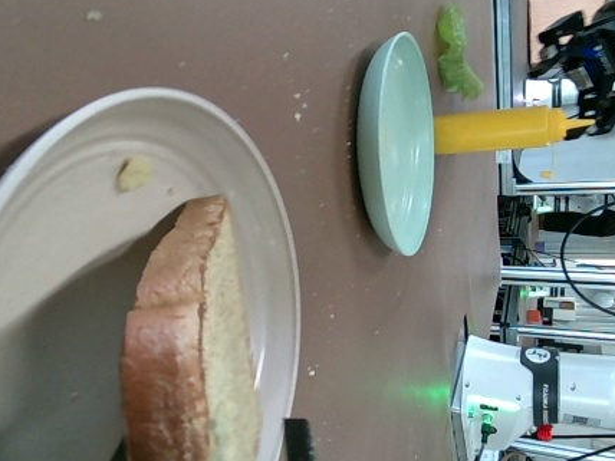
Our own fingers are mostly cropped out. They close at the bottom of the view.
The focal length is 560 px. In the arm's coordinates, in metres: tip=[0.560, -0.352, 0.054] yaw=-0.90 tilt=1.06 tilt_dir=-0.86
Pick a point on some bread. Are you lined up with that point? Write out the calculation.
Bread: pixel (194, 362)
Going straight down, the gripper lands at: (88, 418)
Gap right in the image ≈ -0.038 m (measured parallel to the ground, though from here the point appears right of the landing spot)
Gap up in the image ≈ 0.038 m
Image right, in the arm's axes = (cos(yaw), sin(yaw)) = (cos(-0.90), sin(-0.90)) = (0.622, -0.783)
Image up, in the arm's axes = (-sin(yaw), cos(yaw)) = (0.783, 0.622)
Move = gap right × image right + gap up × image up = -0.038 × (0.622, -0.783) + 0.038 × (0.783, 0.622) = (0.006, 0.053) m
Goal = tip + move = (0.560, -0.352) + (0.006, 0.053) = (0.566, -0.299) m
Distance to move = √(0.006² + 0.053²) = 0.053 m
Lined up (within 0.02 m)? 0.053 ≥ 0.02, so no
